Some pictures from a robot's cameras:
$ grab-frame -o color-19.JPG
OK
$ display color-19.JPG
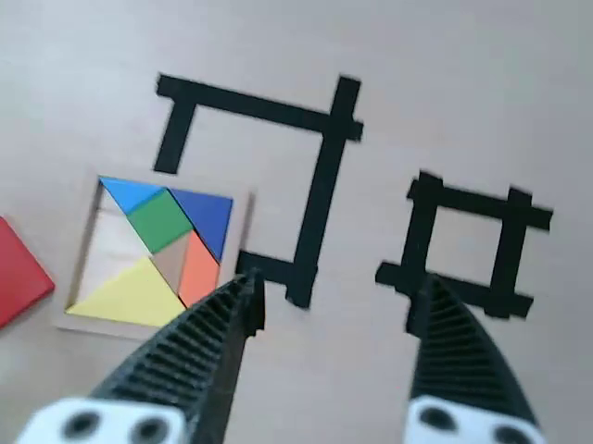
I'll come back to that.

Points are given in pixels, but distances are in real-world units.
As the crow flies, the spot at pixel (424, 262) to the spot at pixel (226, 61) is 20.8 centimeters.
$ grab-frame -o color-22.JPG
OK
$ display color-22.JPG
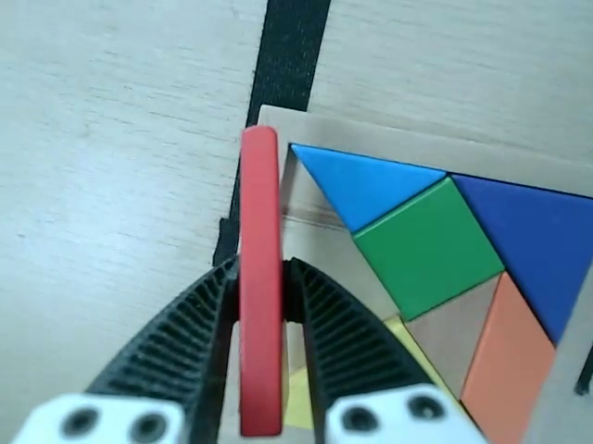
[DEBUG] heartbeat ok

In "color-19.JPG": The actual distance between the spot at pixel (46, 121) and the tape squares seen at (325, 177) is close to 20.5 centimeters.
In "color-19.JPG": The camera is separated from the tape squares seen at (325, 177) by 31.1 centimeters.
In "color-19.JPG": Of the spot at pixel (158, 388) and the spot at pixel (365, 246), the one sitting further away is the spot at pixel (365, 246).
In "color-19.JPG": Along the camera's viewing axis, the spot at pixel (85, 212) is 29.9 centimeters out.
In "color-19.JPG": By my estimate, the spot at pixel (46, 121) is 30.3 centimeters from the camera.
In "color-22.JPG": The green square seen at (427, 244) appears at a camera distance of 13.5 centimeters.
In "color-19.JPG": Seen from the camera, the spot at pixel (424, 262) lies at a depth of 31.2 centimeters.
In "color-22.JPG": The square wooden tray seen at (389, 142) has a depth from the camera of 13.4 centimeters.
